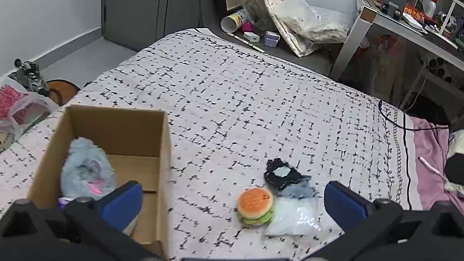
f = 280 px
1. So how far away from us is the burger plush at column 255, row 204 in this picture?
The camera is 36.4 cm from the burger plush at column 255, row 204.
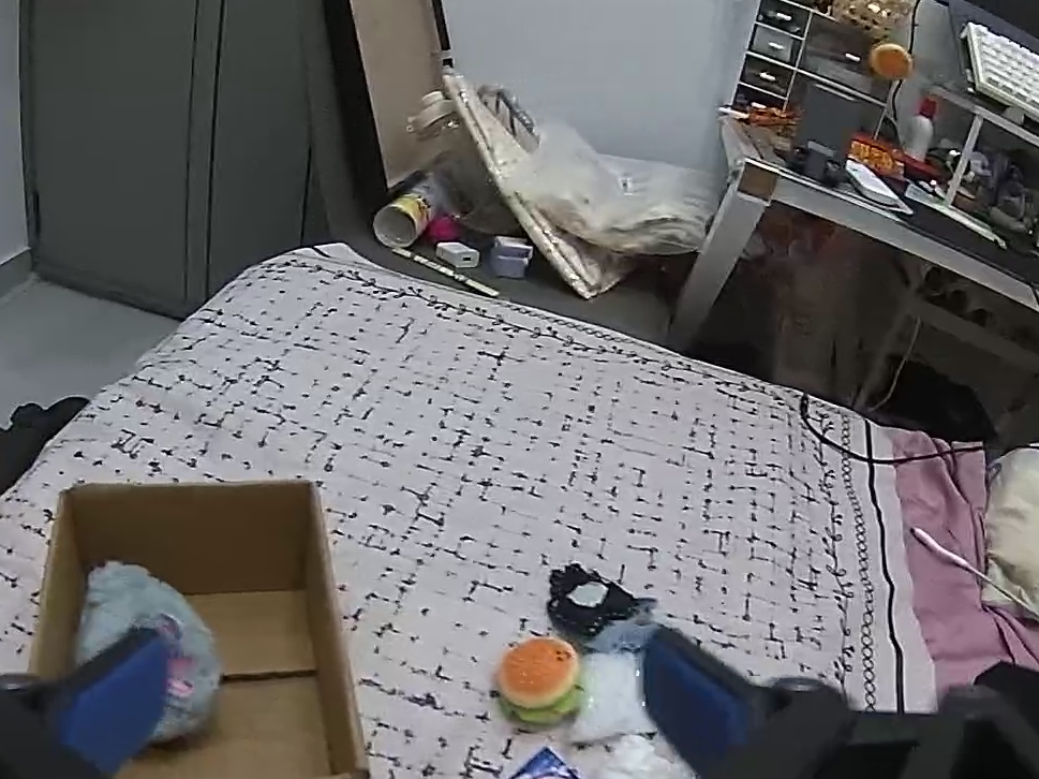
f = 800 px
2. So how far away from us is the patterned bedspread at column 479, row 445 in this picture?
The camera is 67.5 cm from the patterned bedspread at column 479, row 445.
